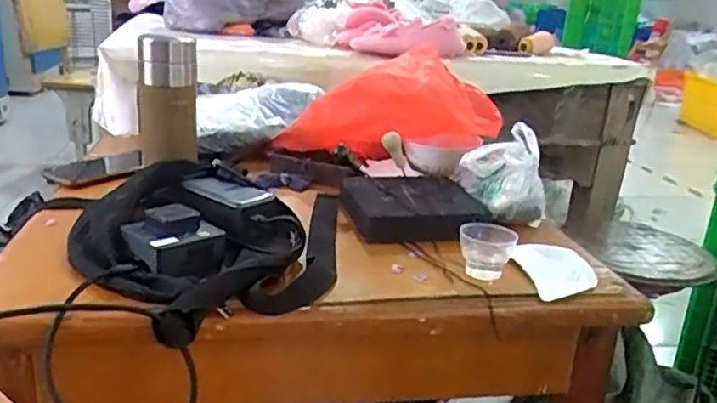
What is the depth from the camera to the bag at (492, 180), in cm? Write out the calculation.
Edges: (518, 121), (518, 224)
Actual size across the line of sight ~ 12.6 cm
Size in pixels = 224 - 121 = 103 px
Focal length ~ 620 px
Depth = focal length * actual size / size in pixels = 620 * 12.6 / 103 = 75.8 cm
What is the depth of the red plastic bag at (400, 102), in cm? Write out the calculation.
Edges: (270, 144), (493, 102)
Actual size across the line of sight ~ 32.8 cm
Size in pixels = sqrt((493 - 270)**2 + (144 - 102)**2) = 227 px
Depth = focal length * actual size / size in pixels = 620 * 32.8 / 227 = 89.6 cm
